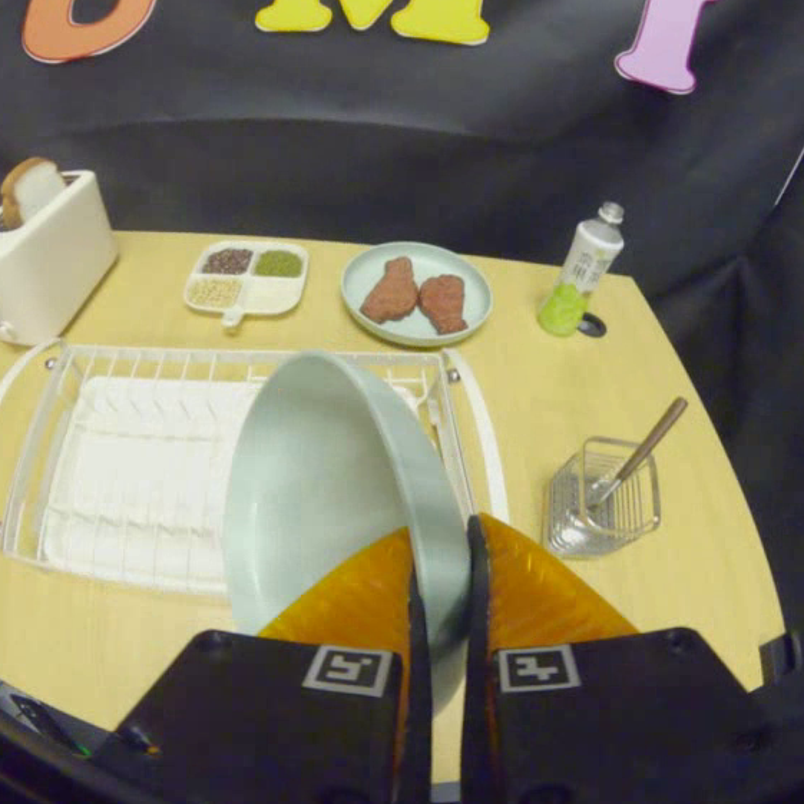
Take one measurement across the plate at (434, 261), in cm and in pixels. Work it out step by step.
True span ≈ 20.8 cm
Opposite edges: (341, 295), (492, 295)
Span in the image = 492 − 341 = 151 px
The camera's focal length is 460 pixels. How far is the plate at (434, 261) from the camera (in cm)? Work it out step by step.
Distance from the camera = focal length × true span / span in the image = 460 × 20.8 / 151 = 63.4 cm
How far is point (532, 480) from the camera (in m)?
0.457
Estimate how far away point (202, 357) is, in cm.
42.6
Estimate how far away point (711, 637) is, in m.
0.324
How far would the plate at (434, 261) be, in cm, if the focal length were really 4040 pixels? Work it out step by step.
Distance from the camera = focal length × true span / span in the image = 4040 × 20.8 / 151 = 556.5 cm
